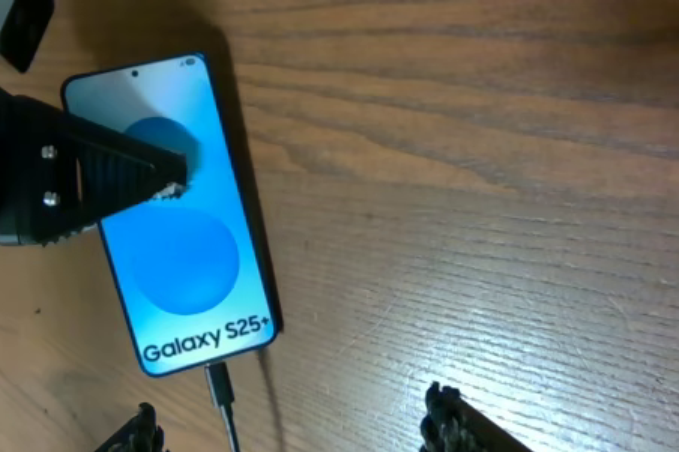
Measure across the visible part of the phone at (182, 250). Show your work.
Actual size ≈ 15.4 cm
Edge pixels: (130, 66), (214, 361)
Size in the image = √((214 − 130)² + (361 − 66)²) = 307 px
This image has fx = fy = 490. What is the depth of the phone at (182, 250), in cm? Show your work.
Distance from the camera = focal length × actual size ÷ size in the image = 490 × 15.4 ÷ 307 = 24.6 cm
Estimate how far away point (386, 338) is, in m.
0.229
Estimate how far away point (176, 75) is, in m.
0.241
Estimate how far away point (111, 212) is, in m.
0.230
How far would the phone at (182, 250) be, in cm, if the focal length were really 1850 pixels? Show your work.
Distance from the camera = focal length × actual size ÷ size in the image = 1850 × 15.4 ÷ 307 = 92.8 cm
